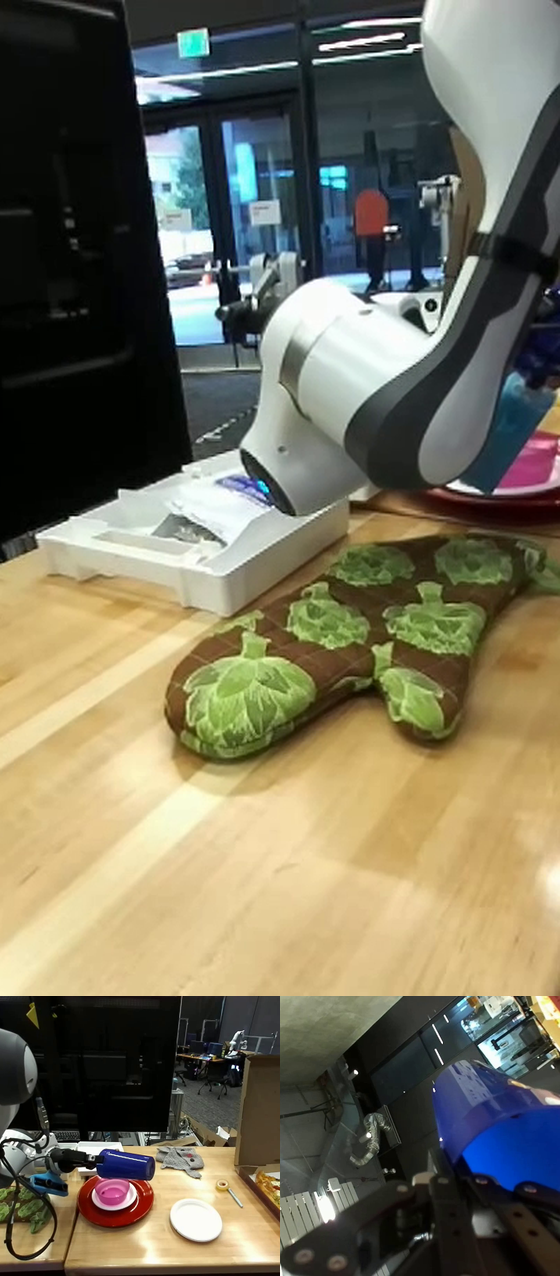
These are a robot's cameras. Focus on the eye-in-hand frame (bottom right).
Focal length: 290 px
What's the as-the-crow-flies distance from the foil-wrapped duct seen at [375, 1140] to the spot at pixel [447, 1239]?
About 5.28 m

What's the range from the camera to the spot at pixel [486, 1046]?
About 5.47 m

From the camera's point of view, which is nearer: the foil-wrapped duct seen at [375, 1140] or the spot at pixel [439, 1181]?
The spot at pixel [439, 1181]

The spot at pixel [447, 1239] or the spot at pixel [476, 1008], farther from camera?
The spot at pixel [476, 1008]

